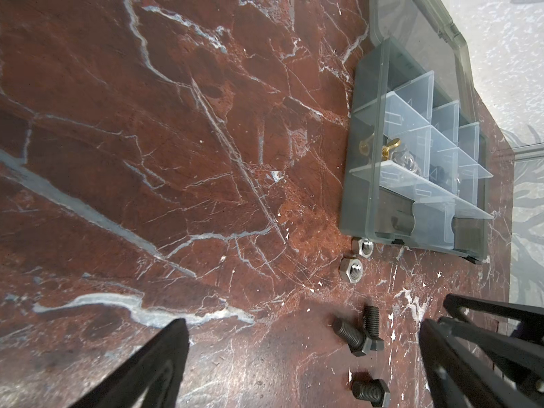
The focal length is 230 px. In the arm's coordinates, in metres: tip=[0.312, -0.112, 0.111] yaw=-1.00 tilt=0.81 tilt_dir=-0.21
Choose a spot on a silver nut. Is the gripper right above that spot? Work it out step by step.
Silver nut: pixel (351, 269)
Where the gripper would land: (223, 282)
Offset right in the image ≈ 0.138 m
Offset up in the image ≈ -0.005 m (measured parallel to the ground, though from here the point appears above the landing spot)
Image right, in the arm's axes = (cos(yaw), sin(yaw)) = (cos(-1.00), sin(-1.00)) = (0.540, -0.841)
Image up, in the arm's axes = (-sin(yaw), cos(yaw)) = (0.841, 0.540)
Move = offset right · image right + offset up · image up = 0.138 · (0.540, -0.841) + (-0.005) · (0.841, 0.540) = (0.070, -0.119) m
New position = tip + move = (0.312, -0.112) + (0.070, -0.119) = (0.382, -0.231) m
Length of the move = √(0.070² + (-0.119)²) = 0.138 m
Lined up (within 0.02 m)? 0.138 ≥ 0.02, so no
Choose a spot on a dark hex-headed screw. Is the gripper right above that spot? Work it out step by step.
Dark hex-headed screw: pixel (371, 391)
Where the gripper would land: (223, 282)
Offset right in the image ≈ 0.156 m
Offset up in the image ≈ -0.127 m
Image right, in the arm's axes = (cos(yaw), sin(yaw)) = (cos(-1.00), sin(-1.00)) = (0.540, -0.841)
Image up, in the arm's axes = (-sin(yaw), cos(yaw)) = (0.841, 0.540)
Move = offset right · image right + offset up · image up = 0.156 · (0.540, -0.841) + (-0.127) · (0.841, 0.540) = (-0.023, -0.200) m
New position = tip + move = (0.312, -0.112) + (-0.023, -0.200) = (0.289, -0.312) m
Length of the move = √((-0.023)² + (-0.200)²) = 0.201 m
Lined up (within 0.02 m)? 0.201 ≥ 0.02, so no
